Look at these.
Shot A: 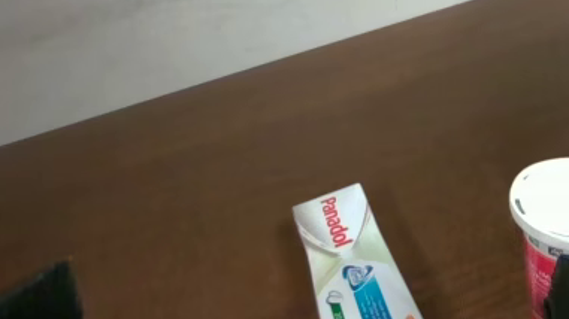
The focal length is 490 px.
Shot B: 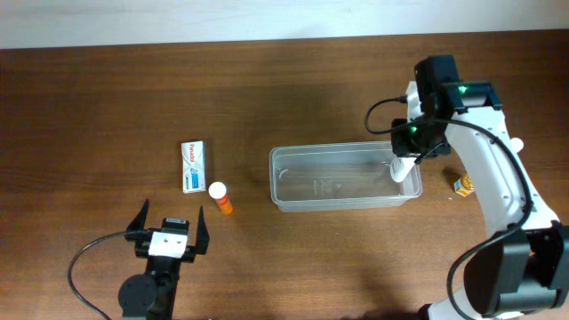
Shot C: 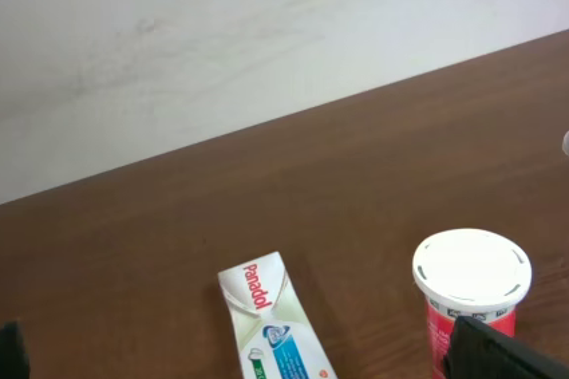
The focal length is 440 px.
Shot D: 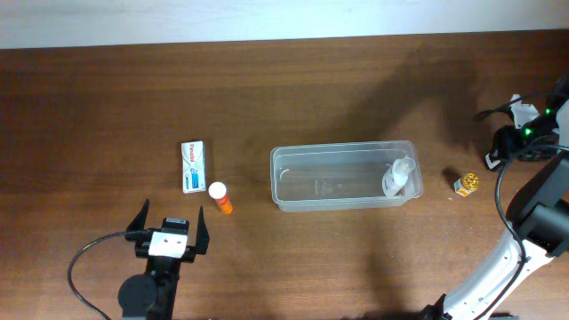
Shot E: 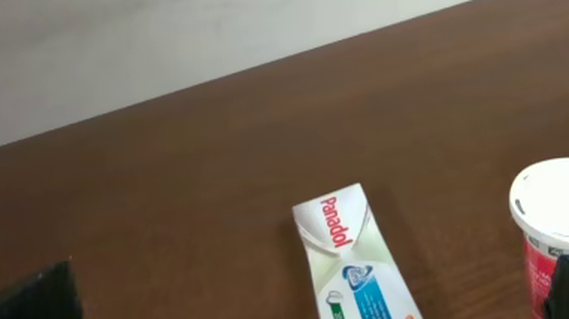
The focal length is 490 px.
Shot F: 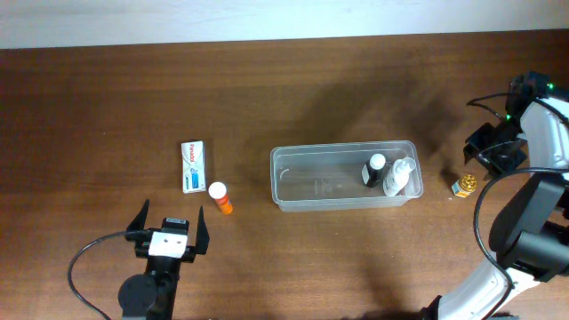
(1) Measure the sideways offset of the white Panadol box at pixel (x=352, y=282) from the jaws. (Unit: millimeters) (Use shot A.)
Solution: Right: 20 millimetres.
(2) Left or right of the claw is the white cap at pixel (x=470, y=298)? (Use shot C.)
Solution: Right.
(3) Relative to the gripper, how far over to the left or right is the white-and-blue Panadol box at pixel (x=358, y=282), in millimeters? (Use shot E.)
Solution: Right: 23 millimetres.
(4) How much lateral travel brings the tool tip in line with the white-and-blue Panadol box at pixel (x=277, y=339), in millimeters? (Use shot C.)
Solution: Right: 23 millimetres.
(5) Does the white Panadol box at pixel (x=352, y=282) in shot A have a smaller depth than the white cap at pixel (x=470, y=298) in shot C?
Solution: No.
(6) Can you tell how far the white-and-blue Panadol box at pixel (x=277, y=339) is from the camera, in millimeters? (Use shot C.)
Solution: 269 millimetres.
